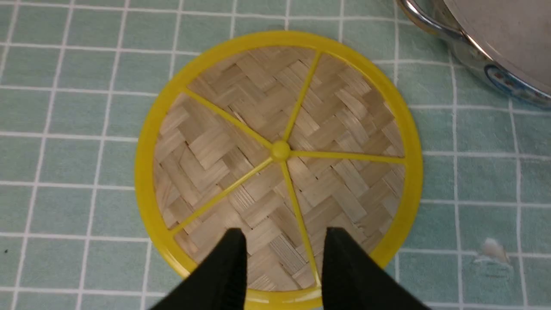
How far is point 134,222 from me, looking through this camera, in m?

0.302 meters

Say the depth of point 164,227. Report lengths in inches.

11.2 inches

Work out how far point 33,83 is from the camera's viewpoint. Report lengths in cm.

32.6 centimeters

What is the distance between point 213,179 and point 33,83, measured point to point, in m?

0.180 meters

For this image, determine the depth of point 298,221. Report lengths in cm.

27.5 centimeters

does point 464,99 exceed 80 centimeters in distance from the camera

no

